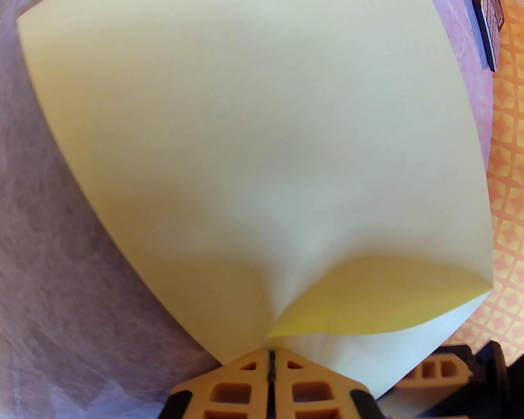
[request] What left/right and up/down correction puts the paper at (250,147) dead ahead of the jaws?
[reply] right by 0.2 centimeters, then up by 7.0 centimeters
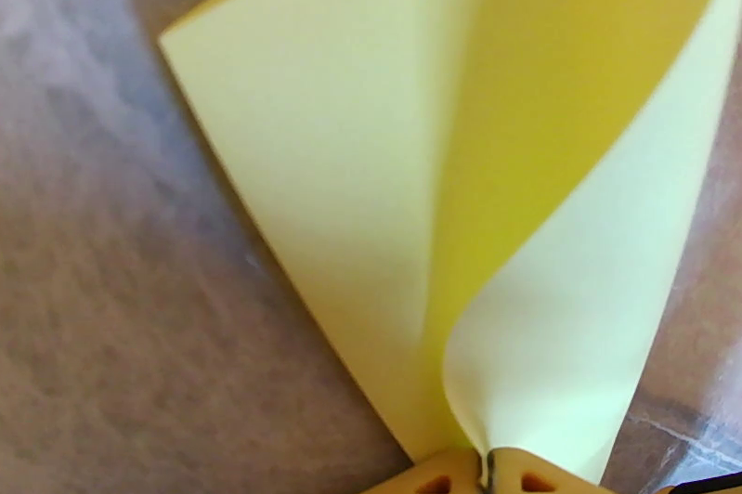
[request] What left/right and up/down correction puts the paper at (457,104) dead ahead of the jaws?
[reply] right by 0.5 centimeters, then up by 5.4 centimeters
